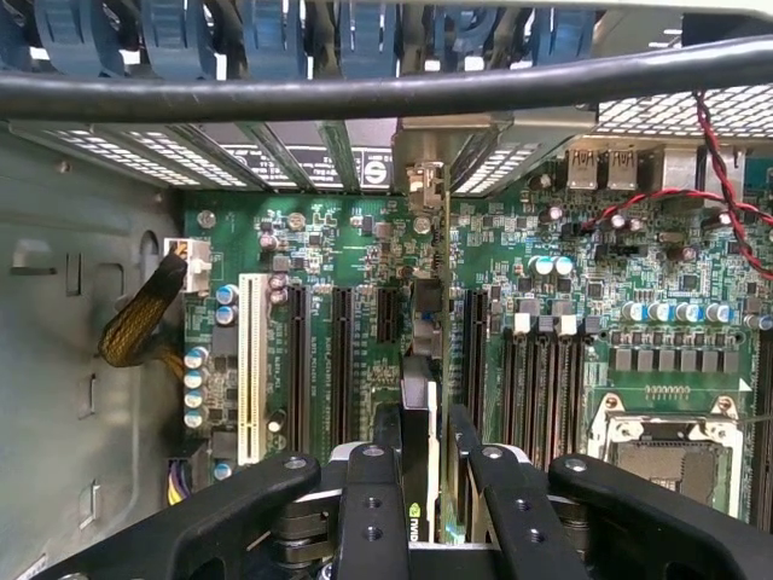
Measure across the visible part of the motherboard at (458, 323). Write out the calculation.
Physical span ≈ 27.7 cm
Edges: (186, 304), (764, 346)
Span in the image = sqrt((764 - 186)^2 + (346 - 304)^2) = 580 px
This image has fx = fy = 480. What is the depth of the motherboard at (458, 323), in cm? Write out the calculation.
Depth = focal length * physical span / span in the image = 480 * 27.7 / 580 = 22.9 cm
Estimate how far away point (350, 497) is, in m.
0.091
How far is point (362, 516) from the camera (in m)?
0.083
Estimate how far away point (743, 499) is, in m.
0.230
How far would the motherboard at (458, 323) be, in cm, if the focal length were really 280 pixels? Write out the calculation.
Depth = focal length * physical span / span in the image = 280 * 27.7 / 580 = 13.4 cm
